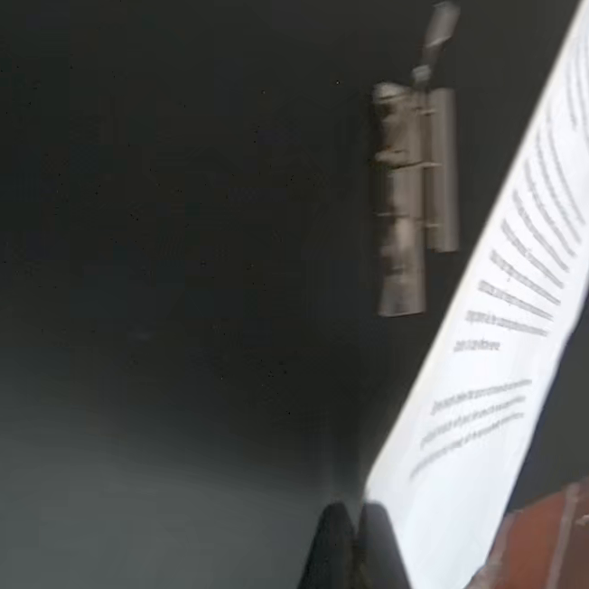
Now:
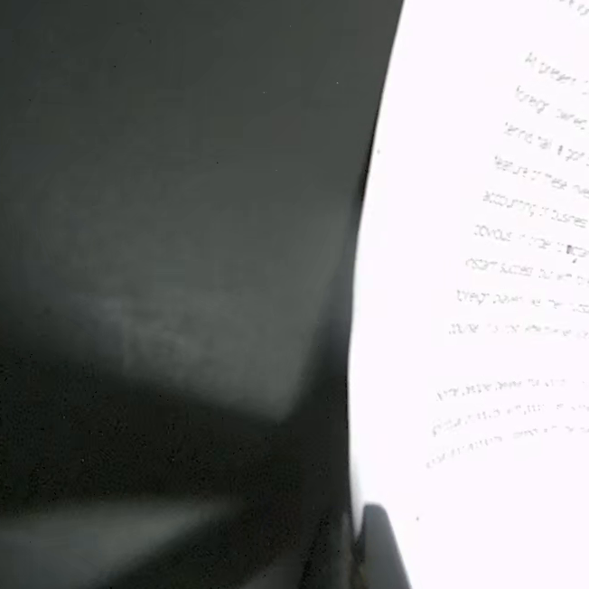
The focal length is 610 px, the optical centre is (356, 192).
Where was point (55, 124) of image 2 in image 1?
out of view
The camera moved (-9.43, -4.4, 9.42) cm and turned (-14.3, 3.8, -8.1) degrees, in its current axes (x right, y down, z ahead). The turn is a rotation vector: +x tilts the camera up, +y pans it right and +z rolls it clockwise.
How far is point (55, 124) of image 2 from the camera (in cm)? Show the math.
Same point in image 1: out of view, so can't triangulate
Estimated depth ≈ 6.2 cm
